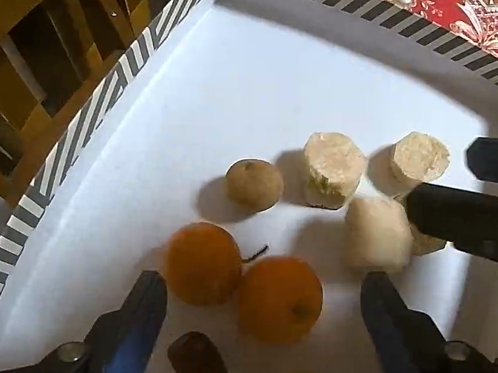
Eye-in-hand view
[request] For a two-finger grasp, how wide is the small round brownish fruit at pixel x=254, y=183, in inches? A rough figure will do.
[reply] Maybe 1 in.
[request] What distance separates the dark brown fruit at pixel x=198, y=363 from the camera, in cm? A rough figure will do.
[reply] That's 13 cm.
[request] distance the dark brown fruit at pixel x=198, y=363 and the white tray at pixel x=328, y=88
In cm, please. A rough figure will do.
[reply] Estimated: 16 cm.
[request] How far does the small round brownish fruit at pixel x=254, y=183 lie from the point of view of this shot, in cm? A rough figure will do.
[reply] Estimated at 16 cm.
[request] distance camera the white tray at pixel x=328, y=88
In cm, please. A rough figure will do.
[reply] The depth is 21 cm.
